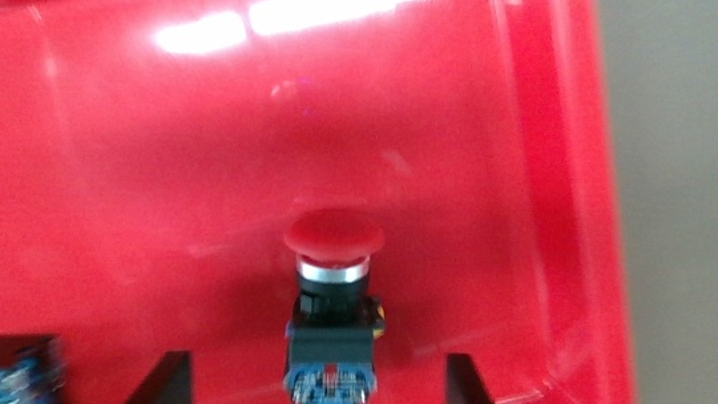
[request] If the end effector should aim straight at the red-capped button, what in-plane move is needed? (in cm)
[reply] Right by 0.5 centimetres; up by 3.4 centimetres.
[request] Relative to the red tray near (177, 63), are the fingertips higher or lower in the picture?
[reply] Lower.
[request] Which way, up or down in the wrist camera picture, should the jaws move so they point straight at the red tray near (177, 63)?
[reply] Up.
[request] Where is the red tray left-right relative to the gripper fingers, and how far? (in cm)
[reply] Left by 5.8 centimetres.
